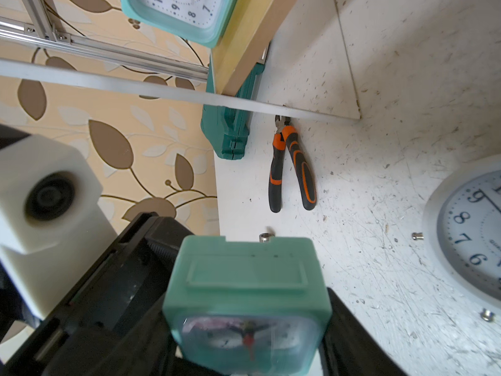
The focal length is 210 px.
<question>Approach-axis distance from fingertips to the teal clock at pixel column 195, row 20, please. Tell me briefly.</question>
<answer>Still 10.7 cm.</answer>
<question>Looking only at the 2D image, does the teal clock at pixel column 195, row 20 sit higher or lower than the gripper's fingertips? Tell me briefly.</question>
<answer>In the 2D image, the teal clock at pixel column 195, row 20 appears higher than the gripper's fingertips.</answer>
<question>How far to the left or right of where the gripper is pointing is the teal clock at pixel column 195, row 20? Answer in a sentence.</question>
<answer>My estimate is 3.3 cm left.</answer>
